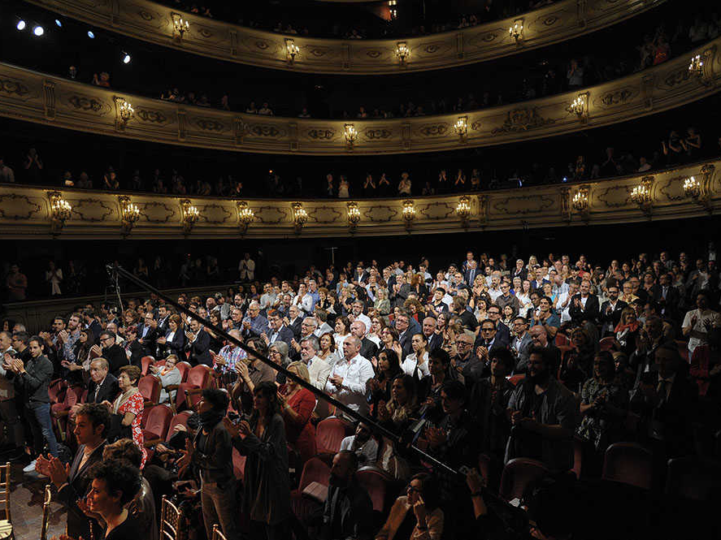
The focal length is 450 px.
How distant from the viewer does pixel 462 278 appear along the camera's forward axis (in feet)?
32.8

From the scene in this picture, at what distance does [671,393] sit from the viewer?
365 cm

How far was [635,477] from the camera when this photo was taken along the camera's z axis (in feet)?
10.1

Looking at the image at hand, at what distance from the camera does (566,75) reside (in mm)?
15132

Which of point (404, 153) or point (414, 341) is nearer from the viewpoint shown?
point (414, 341)

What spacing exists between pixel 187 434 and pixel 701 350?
5354mm

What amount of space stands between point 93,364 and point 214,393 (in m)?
2.15

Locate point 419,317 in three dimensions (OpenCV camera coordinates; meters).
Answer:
(1.04, 0.83, 7.96)

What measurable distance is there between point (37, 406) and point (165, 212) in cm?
921

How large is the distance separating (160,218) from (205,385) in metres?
9.04

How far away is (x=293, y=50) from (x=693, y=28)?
11661 millimetres

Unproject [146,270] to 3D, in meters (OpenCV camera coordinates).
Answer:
(-6.66, 0.00, 13.71)

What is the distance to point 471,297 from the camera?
9.04m

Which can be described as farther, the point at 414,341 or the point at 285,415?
the point at 414,341

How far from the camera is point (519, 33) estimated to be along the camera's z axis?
49.0 feet

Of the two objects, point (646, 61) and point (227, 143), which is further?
point (227, 143)

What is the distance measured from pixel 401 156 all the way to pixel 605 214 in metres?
7.06

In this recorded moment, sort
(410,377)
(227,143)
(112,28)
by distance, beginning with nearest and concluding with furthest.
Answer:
(410,377)
(112,28)
(227,143)

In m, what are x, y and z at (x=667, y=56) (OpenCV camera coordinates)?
(8.01, -5.58, 12.04)

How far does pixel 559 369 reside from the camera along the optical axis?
5609mm

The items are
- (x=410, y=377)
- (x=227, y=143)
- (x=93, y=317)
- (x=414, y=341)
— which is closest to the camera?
(x=410, y=377)

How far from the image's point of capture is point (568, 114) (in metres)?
14.1

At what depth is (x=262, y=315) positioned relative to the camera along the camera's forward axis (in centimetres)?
895
